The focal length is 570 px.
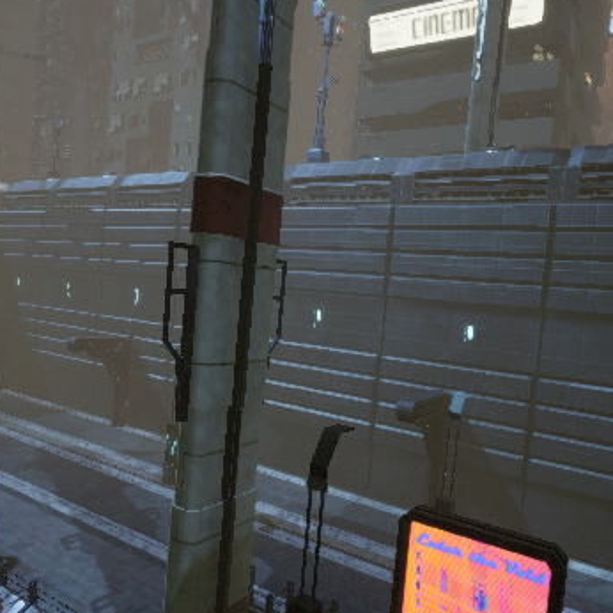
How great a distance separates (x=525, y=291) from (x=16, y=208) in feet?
109

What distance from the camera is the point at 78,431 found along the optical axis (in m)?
29.2

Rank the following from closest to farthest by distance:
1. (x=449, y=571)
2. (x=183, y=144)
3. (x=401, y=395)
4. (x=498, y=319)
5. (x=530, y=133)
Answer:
(x=449, y=571) → (x=498, y=319) → (x=401, y=395) → (x=530, y=133) → (x=183, y=144)

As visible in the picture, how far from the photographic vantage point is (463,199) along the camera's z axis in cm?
2170

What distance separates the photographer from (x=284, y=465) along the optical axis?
83.7 ft

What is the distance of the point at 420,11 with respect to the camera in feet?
112

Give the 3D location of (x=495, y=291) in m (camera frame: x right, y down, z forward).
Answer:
(6.78, -0.51, 20.49)

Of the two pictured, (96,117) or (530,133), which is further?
(96,117)

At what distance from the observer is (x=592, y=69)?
39694mm

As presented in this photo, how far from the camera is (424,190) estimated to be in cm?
2257

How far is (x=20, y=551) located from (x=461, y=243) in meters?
17.7

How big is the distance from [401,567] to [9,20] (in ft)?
268

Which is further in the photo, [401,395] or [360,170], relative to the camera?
[360,170]

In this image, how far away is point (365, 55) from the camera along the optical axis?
119ft

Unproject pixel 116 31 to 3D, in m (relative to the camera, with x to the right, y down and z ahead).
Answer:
(-18.07, -26.01, 54.60)

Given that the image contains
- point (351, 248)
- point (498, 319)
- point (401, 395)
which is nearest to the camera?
point (498, 319)

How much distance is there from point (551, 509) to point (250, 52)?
17.3m

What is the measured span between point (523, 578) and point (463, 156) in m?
15.1

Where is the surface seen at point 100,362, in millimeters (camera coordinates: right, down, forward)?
(-12012, 3291, 32751)

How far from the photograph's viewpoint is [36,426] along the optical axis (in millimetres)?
29452

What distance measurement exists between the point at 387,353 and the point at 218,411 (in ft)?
42.1

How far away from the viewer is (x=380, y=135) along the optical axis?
36.1 meters

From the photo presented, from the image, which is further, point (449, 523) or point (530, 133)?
point (530, 133)
